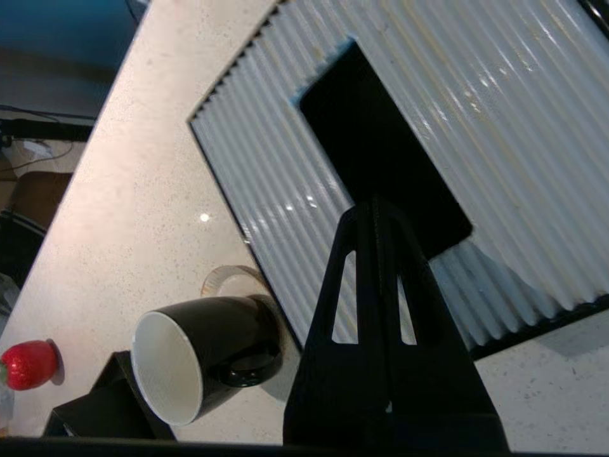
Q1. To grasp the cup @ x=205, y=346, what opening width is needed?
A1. ~0.082 m.

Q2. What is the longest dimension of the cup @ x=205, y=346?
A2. ~0.122 m.

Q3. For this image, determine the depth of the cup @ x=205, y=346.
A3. ~0.296 m.

